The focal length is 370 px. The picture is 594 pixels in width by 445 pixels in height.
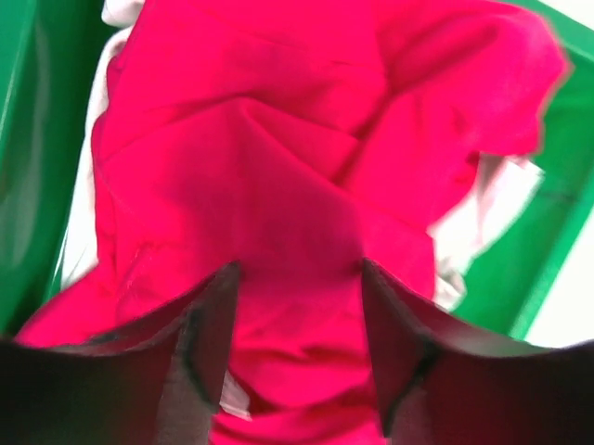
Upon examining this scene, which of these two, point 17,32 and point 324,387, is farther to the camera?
point 324,387

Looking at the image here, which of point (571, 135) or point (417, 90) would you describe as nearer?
point (417, 90)

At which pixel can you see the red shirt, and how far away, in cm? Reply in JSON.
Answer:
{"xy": [279, 167], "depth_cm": 12.8}

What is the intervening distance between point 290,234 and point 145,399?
8.2 centimetres

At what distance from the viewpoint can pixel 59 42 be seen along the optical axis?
140mm

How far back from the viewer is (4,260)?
15.3 centimetres

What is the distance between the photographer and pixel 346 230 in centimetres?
13.6

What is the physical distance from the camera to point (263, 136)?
0.13 metres

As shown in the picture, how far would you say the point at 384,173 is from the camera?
0.442 feet

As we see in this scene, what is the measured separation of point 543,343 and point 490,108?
7.85 inches

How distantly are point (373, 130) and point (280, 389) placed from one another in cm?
12.1

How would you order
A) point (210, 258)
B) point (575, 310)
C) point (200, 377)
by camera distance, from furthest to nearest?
point (575, 310)
point (210, 258)
point (200, 377)

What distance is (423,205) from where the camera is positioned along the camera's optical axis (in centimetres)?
15.0

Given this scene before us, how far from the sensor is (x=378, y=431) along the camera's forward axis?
17.7 centimetres

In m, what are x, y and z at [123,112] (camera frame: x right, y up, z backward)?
(-0.066, 0.041, -0.133)

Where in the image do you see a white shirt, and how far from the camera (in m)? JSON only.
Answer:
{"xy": [492, 199], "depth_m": 0.191}

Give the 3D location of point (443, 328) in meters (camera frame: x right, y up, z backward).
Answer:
(0.032, -0.023, -0.081)

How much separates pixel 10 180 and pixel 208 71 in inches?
3.60

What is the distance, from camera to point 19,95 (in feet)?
0.44
